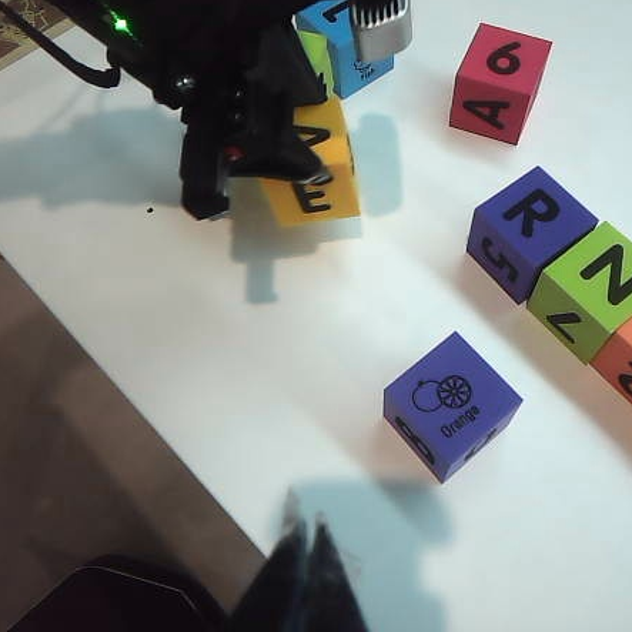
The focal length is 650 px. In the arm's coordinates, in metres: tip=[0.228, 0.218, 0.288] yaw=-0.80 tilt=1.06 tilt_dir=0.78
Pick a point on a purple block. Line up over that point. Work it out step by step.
Purple block: at (529, 221)
Going straight down, the gripper lands at: (363, 619)
Error right in the picture ≈ 0.094 m
Error up in the picture ≈ 0.203 m
Picture right, in the arm's axes = (cos(yaw), sin(yaw)) = (cos(-0.80), sin(-0.80)) = (0.697, -0.717)
Picture up, in the arm's axes = (-sin(yaw), cos(yaw)) = (0.717, 0.697)
Move = error right × picture right + error up × picture up = 0.094 × (0.697, -0.717) + 0.203 × (0.717, 0.697) = (0.211, 0.074) m
Target = tip + move = (0.228, 0.218) + (0.211, 0.074) = (0.439, 0.292) m
Distance to move = √(0.211² + 0.074²) = 0.224 m
Lined up to begin with (within 0.02 m)? 0.224 ≥ 0.02, so no
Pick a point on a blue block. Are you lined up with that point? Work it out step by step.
Blue block: at (327, 17)
Going straight down, the gripper lands at: (363, 619)
Error right in the picture ≈ -0.032 m
Error up in the picture ≈ 0.368 m
Picture right, in the arm's axes = (cos(yaw), sin(yaw)) = (cos(-0.80), sin(-0.80)) = (0.697, -0.717)
Picture up, in the arm's axes = (-sin(yaw), cos(yaw)) = (0.717, 0.697)
Move = error right × picture right + error up × picture up = -0.032 × (0.697, -0.717) + 0.368 × (0.717, 0.697) = (0.242, 0.279) m
Target = tip + move = (0.228, 0.218) + (0.242, 0.279) = (0.470, 0.497) m
Distance to move = √(0.242² + 0.279²) = 0.369 m
Lined up (within 0.02 m)? 0.369 ≥ 0.02, so no
